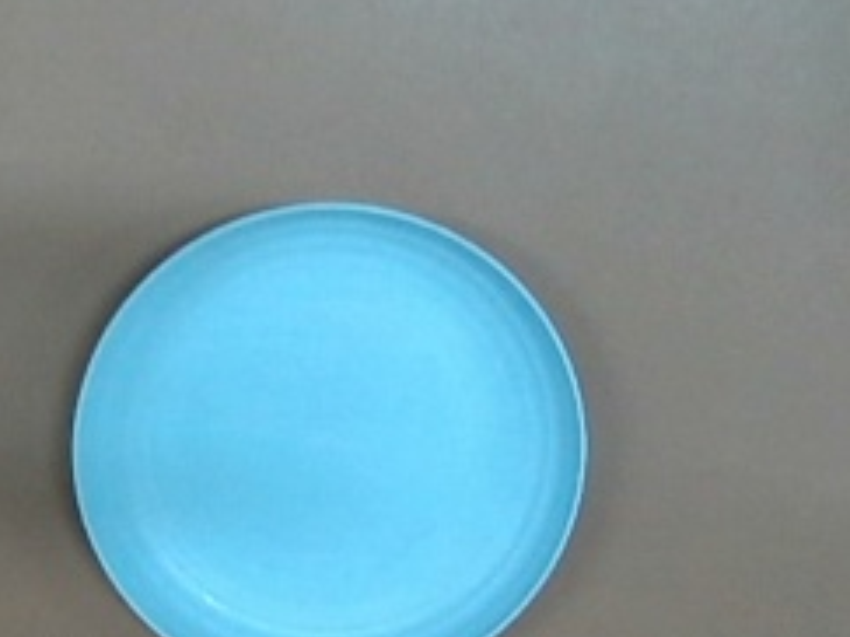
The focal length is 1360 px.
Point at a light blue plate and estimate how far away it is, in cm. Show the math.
Location: (327, 418)
Opposite edges: (75, 449), (585, 449)
Size in the image = 585 − 75 = 510 px
Actual size ≈ 20.1 cm
Distance from the camera = focal length × actual size ÷ size in the image = 1360 × 20.1 ÷ 510 = 53.6 cm
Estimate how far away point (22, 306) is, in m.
0.539
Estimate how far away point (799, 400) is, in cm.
54.2
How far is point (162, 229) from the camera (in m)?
0.530
